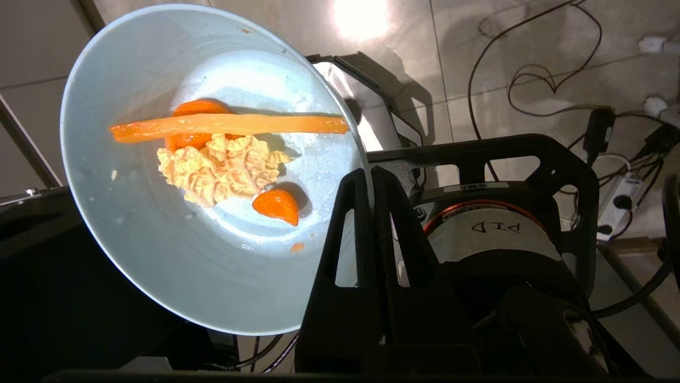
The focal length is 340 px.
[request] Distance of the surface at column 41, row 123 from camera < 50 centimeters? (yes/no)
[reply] No.
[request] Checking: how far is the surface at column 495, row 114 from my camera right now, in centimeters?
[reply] Approx. 101.6 centimeters.
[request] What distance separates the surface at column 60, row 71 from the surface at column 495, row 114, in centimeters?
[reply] Approx. 123.9 centimeters.
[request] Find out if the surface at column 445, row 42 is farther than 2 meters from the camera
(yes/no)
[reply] No.
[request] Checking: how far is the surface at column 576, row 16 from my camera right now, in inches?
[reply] Approx. 34.2 inches.
